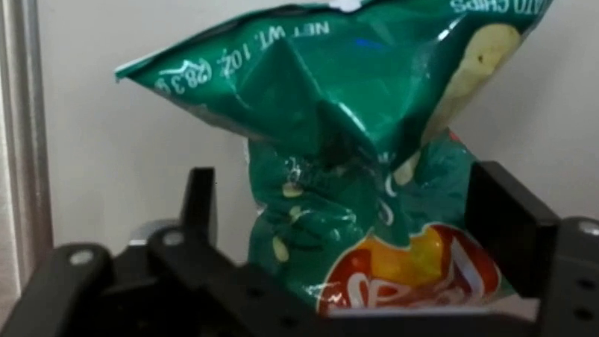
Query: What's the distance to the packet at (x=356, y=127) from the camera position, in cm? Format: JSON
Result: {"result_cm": 13.7}
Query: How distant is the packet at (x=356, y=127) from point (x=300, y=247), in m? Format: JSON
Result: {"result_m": 0.055}
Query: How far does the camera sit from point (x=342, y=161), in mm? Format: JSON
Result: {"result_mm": 156}
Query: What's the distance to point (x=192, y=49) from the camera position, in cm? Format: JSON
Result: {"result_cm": 14.9}
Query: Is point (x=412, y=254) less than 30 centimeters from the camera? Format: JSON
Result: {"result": true}
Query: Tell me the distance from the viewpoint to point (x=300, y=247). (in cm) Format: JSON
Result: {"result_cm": 17.6}
